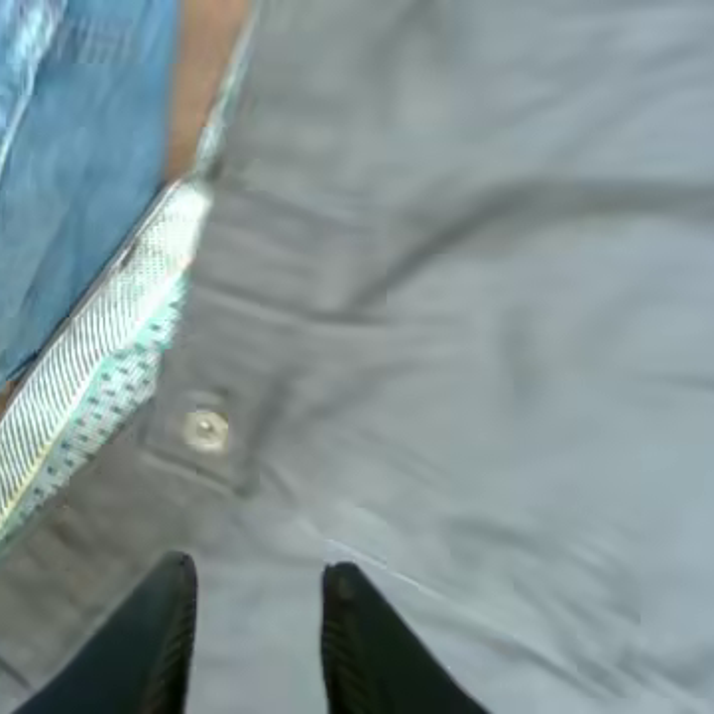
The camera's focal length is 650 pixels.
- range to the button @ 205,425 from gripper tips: 15 cm
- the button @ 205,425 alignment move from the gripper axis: left by 2 cm, down by 6 cm
